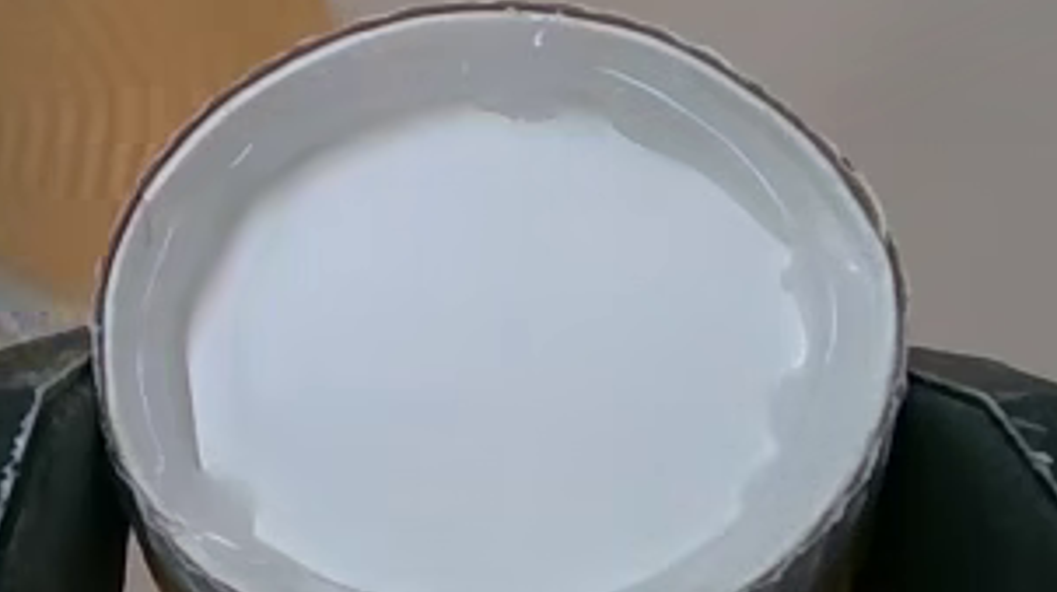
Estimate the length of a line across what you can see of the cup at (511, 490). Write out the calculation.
Real size ≈ 4.7 cm
Edge pixels: (104, 397), (848, 568)
Apparent size = √((848 - 104)² + (568 - 397)²) = 763 px
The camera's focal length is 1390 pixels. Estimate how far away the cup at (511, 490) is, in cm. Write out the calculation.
Depth = focal length · real size / apparent size = 1390 · 4.7 / 763 = 8.6 cm
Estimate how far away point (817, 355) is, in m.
0.087
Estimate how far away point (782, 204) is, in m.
0.095
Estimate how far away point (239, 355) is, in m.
0.092
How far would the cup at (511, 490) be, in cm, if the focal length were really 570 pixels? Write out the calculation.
Depth = focal length · real size / apparent size = 570 · 4.7 / 763 = 3.5 cm
